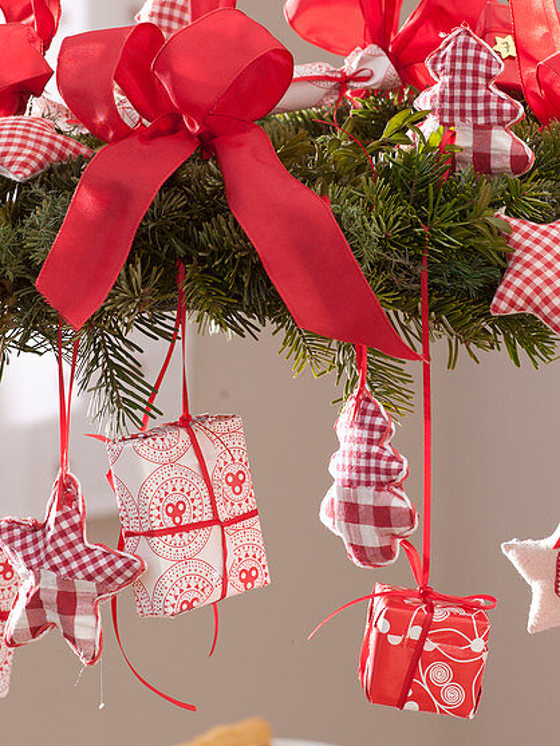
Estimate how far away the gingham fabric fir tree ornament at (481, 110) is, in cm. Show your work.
Edge pixels: (454, 30), (521, 174)
Physical size ≈ 8.0 cm
Size in pixels = √((521 − 454)² + (174 − 30)²) = 159 px
Focal length ≈ 3610 px
Depth = focal length × physical size / size in pixels = 3610 × 8.0 / 159 = 181.6 cm
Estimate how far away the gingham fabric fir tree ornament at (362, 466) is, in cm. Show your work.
Edge pixels: (358, 388), (388, 565)
Physical size ≈ 9.2 cm
Size in pixels = √((388 − 358)² + (565 − 388)²) = 180 px
Depth = focal length × physical size / size in pixels = 3610 × 9.2 / 180 = 184.5 cm
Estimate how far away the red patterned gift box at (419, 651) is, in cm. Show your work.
Edge pixels: (362, 643), (485, 664)
Physical size ≈ 6.5 cm
Size in pixels = √((485 − 362)² + (664 − 643)²) = 125 px
Depth = focal length × physical size / size in pixels = 3610 × 6.5 / 125 = 187.7 cm
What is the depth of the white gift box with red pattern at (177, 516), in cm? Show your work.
Edge pixels: (181, 414), (217, 603)
Physical size ≈ 9.9 cm
Size in pixels = √((217 − 181)² + (603 − 414)²) = 192 px
Depth = focal length × physical size / size in pixels = 3610 × 9.9 / 192 = 186.1 cm
